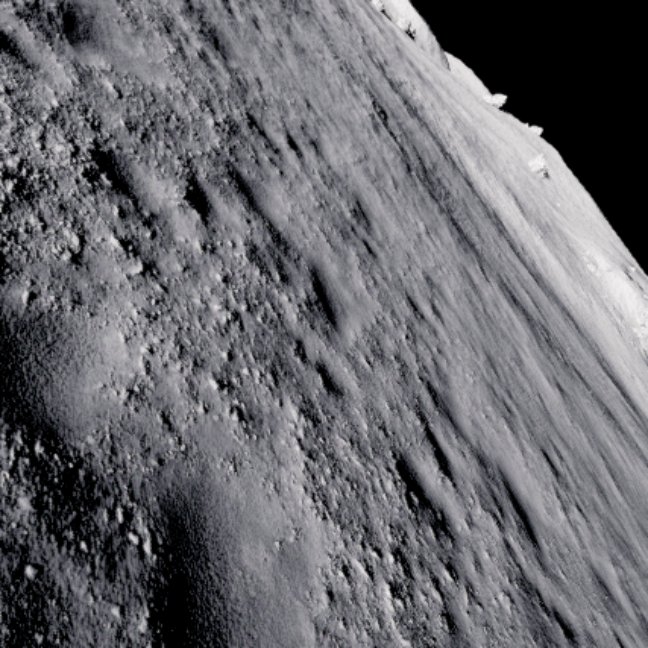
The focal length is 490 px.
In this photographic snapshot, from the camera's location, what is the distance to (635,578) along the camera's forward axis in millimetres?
9513

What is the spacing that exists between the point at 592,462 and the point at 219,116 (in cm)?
1194

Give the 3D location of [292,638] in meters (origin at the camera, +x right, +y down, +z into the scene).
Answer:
(-0.19, 1.81, 2.90)

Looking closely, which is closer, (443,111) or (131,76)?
(131,76)

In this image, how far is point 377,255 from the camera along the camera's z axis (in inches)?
341

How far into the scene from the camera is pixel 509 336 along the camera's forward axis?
1369 cm

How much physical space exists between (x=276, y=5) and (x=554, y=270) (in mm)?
33980

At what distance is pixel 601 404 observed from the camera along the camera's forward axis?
20.2 meters

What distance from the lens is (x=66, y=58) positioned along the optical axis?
4540 millimetres

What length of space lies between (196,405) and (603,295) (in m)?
56.0

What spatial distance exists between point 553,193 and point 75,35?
242 ft

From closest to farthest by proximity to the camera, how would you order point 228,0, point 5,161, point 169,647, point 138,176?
point 169,647, point 5,161, point 138,176, point 228,0

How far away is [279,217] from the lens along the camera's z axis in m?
6.37

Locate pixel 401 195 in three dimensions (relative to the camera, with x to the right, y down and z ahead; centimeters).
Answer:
(214, -362, 1344)

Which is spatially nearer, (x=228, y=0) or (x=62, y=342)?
(x=62, y=342)

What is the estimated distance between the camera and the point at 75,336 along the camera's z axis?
9.50 feet

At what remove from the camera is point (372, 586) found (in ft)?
12.2

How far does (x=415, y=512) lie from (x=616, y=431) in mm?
17684

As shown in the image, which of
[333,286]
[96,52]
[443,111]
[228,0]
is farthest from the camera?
[443,111]

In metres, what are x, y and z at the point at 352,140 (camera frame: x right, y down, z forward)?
(0.75, -4.88, 12.66)

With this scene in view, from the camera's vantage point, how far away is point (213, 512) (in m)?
2.97

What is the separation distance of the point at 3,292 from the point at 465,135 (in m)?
54.5

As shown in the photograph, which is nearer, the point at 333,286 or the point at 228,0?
the point at 333,286
